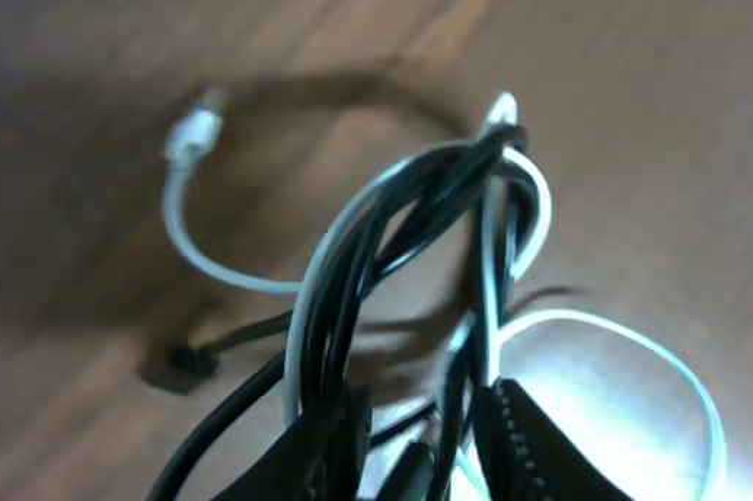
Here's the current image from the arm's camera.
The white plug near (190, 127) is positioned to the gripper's left.
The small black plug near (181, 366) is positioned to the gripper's left.
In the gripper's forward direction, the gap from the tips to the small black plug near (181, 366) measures five centimetres.
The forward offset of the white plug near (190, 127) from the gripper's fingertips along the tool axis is nine centimetres.
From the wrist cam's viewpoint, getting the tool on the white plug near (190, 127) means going up.
